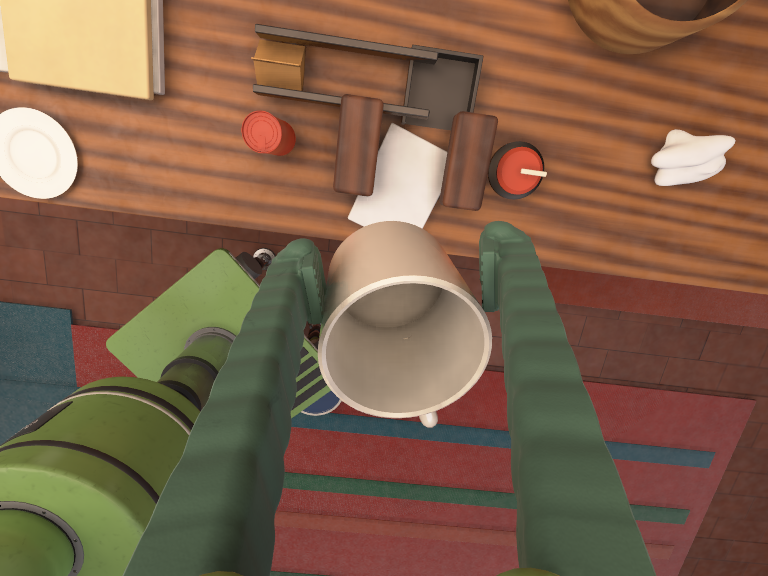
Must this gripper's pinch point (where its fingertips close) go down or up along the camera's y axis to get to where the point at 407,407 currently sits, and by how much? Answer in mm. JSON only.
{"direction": "down", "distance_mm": 81}

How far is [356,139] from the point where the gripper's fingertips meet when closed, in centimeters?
58.8

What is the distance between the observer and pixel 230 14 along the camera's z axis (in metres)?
0.77

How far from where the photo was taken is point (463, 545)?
217.7 centimetres

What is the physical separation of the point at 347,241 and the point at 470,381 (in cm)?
11.4

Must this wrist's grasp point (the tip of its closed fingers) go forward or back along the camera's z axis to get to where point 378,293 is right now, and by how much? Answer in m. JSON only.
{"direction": "forward", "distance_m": 0.049}

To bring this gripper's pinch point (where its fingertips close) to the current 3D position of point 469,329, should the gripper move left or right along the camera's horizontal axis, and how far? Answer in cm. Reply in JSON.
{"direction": "right", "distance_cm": 4.0}

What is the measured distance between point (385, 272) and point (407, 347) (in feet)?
0.32

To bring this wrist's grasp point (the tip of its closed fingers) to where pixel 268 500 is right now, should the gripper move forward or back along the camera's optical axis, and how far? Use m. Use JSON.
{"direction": "back", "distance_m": 0.137}

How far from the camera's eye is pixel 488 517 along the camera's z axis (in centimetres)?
212.5

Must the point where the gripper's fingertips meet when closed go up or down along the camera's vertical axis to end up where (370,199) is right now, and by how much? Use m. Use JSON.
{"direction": "up", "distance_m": 0.179}

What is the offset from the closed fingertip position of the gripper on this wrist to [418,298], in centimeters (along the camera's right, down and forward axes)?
(1.5, 2.1, 5.4)

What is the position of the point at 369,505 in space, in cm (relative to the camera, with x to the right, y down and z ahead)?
(-7.6, 114.2, 208.6)

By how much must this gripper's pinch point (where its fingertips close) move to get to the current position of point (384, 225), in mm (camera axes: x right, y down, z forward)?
(-9, -27, 19)

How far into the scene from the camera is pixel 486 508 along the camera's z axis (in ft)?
6.91

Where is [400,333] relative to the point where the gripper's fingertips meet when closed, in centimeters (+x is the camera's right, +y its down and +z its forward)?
(0.2, 4.6, 5.6)

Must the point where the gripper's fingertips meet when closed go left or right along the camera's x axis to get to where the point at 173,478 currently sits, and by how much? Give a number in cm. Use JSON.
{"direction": "left", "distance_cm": 5.4}

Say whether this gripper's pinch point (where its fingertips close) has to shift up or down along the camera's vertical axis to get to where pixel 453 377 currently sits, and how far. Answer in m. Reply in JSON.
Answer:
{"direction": "down", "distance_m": 0.065}

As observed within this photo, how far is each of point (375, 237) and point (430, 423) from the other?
118 millimetres

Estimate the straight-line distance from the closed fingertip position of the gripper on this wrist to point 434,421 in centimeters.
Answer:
9.9
